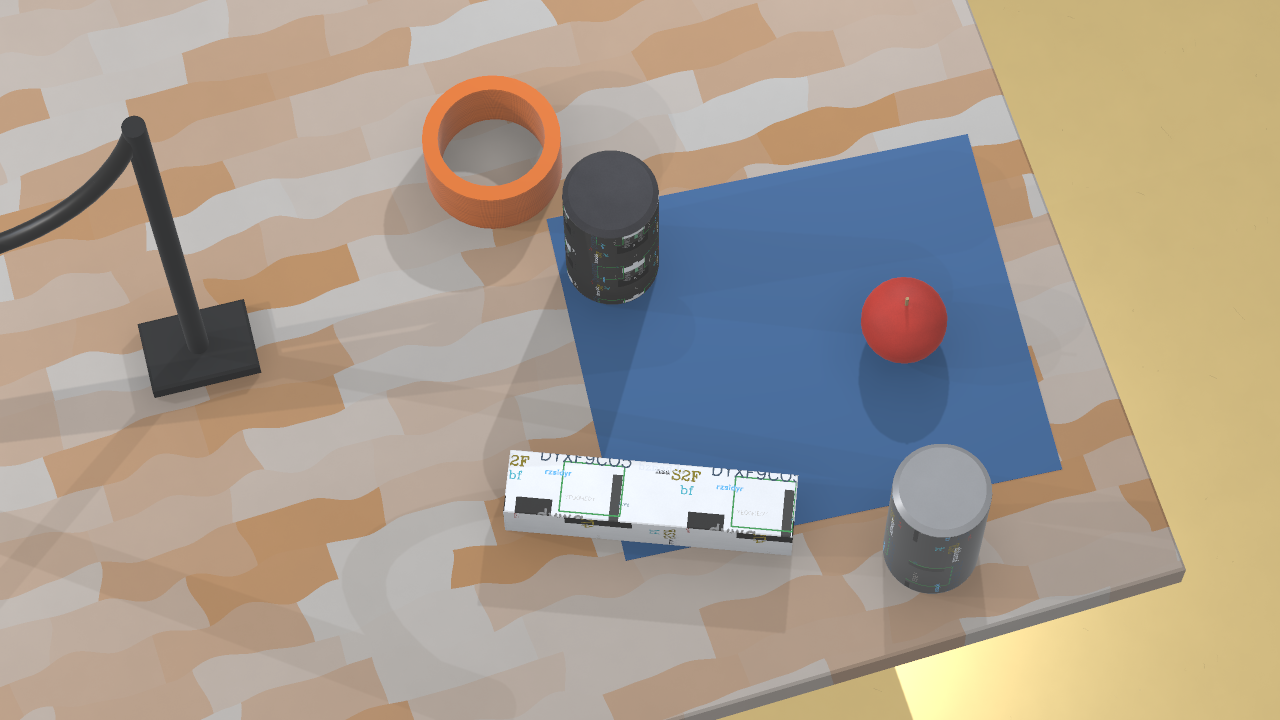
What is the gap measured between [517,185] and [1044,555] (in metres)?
0.450

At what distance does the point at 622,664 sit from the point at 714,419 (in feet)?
0.624

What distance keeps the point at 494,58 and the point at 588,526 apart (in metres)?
0.379

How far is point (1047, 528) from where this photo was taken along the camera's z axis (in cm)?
256.3

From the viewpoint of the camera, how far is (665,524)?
2.524 metres

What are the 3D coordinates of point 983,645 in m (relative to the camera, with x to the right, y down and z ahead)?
(0.325, 0.270, 3.515)

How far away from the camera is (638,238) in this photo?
2534 millimetres

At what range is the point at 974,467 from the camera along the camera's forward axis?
245.0 cm

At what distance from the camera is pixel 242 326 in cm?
260.8

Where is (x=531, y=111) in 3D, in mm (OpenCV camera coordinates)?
(-77, -177, 2646)

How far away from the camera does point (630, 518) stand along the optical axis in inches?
99.45

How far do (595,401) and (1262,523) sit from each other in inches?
45.47

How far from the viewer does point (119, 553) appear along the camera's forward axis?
2.559m

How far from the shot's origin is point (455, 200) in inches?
103.33

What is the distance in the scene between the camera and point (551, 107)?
2.636 metres

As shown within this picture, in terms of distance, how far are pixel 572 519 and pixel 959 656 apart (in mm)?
1055

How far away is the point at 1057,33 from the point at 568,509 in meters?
1.392

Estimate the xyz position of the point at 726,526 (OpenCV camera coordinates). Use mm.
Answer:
(59, 113, 2523)
